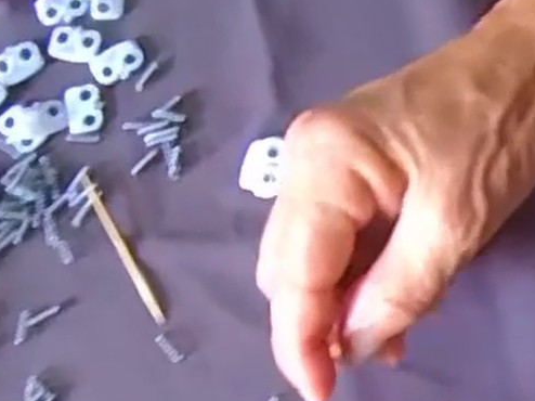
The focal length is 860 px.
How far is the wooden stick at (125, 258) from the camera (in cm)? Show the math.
Edge pixels: (82, 175), (165, 327)
True size ~ 6.3 cm
Apparent size = sqrt((165 - 82)**2 + (327 - 175)**2) = 173 px
Depth = focal length * true size / apparent size = 860 * 6.3 / 173 = 31.3 cm
